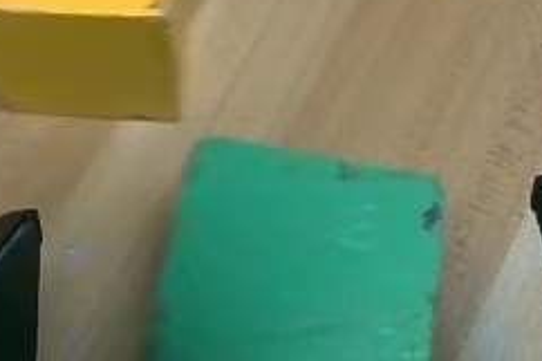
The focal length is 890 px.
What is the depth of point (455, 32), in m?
0.189
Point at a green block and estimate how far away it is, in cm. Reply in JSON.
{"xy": [303, 256], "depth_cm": 13.1}
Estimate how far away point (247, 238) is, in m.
0.132
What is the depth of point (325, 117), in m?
0.181
